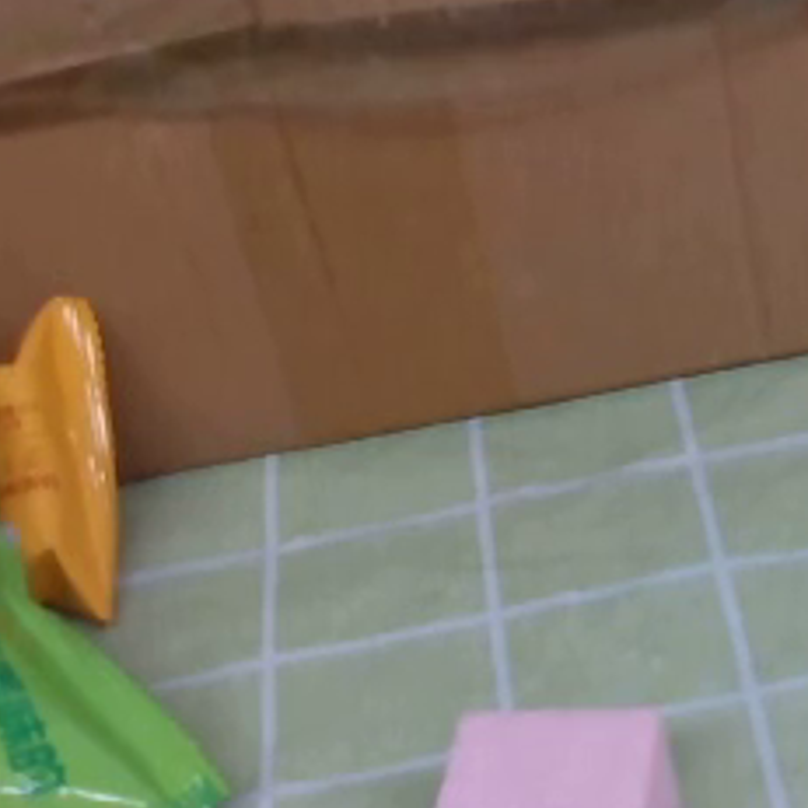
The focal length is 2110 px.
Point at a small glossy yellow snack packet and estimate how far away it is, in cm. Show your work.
Position in the image: (43, 407)
Endpoints: (23, 339), (108, 617)
Apparent size = √((108 − 23)² + (617 − 339)²) = 291 px
Real size ≈ 6.4 cm
Depth = focal length × real size / apparent size = 2110 × 6.4 / 291 = 46.4 cm
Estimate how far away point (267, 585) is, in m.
0.472
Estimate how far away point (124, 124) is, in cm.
44.1
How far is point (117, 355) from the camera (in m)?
0.481
